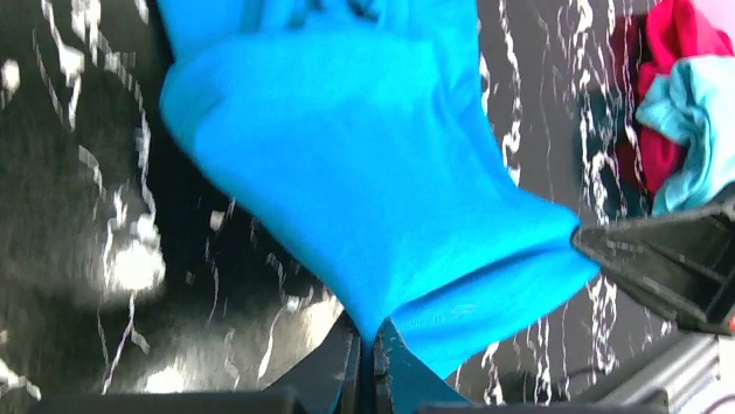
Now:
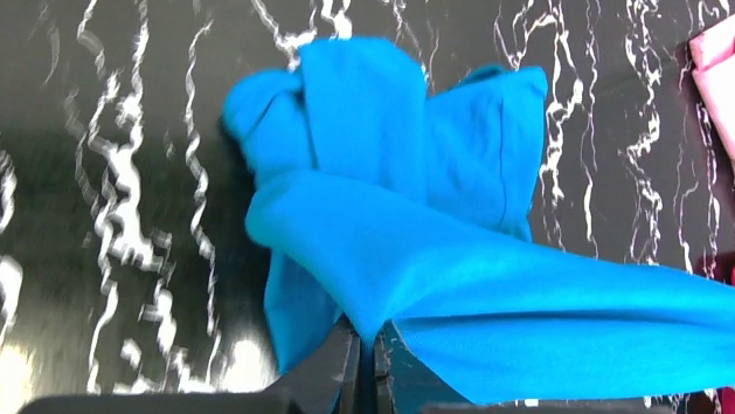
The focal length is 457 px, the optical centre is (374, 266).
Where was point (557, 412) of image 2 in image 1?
on the gripper
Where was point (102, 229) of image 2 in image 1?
out of view
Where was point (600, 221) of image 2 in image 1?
out of view
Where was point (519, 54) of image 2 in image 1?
out of view
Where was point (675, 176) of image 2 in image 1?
out of view
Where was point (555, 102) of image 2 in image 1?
out of view
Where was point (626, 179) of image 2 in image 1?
out of view
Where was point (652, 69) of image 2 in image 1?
out of view
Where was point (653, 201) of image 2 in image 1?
out of view
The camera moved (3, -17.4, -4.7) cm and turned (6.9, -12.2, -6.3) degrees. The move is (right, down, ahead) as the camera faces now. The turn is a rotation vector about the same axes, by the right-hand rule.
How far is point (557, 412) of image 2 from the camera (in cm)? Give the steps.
Same point in image 1: it moves with the camera, so can't triangulate
Depth ≈ 3.4 cm
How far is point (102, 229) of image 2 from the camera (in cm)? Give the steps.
Same point in image 1: out of view, so can't triangulate
Depth ≈ 23.6 cm
